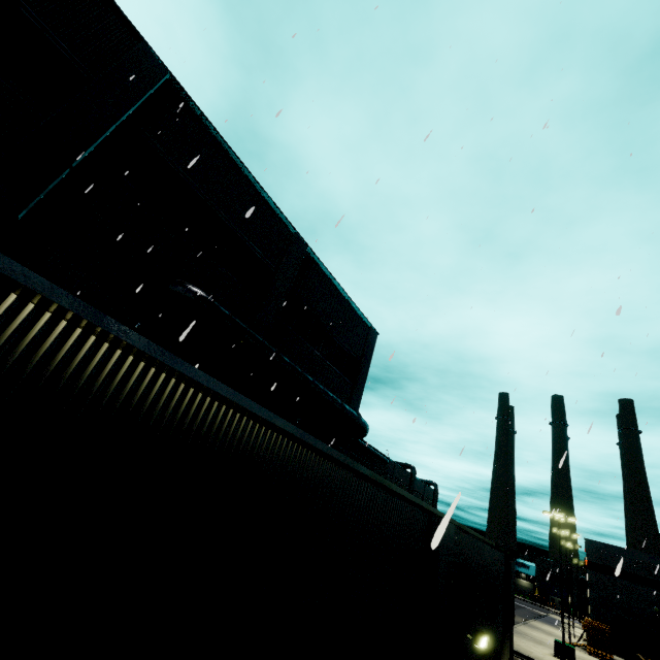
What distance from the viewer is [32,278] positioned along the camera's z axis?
1579 millimetres

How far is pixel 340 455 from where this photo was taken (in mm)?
3527

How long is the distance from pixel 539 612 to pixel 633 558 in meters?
34.9

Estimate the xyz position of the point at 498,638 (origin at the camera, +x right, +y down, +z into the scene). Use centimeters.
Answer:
(515, 943, 1007)

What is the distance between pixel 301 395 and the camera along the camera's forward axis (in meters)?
14.2

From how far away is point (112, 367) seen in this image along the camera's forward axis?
208cm

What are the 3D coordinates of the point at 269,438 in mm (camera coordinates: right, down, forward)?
(-566, 1021, 3098)

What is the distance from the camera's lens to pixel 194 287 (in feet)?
34.0

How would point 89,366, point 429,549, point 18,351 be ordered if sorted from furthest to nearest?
point 429,549 → point 89,366 → point 18,351

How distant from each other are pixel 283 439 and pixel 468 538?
7.40m

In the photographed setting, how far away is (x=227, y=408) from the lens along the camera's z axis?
274 cm

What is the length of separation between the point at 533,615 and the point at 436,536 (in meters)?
75.9

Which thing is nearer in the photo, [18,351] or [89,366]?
[18,351]

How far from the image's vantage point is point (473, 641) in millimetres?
7973

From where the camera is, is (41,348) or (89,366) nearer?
(41,348)

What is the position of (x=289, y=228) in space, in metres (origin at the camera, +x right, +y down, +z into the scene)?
(-1.89, -4.71, 15.30)

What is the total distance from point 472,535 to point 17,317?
9392mm

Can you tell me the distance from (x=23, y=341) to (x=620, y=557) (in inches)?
2372

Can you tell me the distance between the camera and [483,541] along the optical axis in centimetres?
886

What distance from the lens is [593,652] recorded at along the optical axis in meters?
31.5

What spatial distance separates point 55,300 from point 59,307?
0.08 meters

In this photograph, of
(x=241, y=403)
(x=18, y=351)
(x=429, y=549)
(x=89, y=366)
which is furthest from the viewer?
(x=429, y=549)
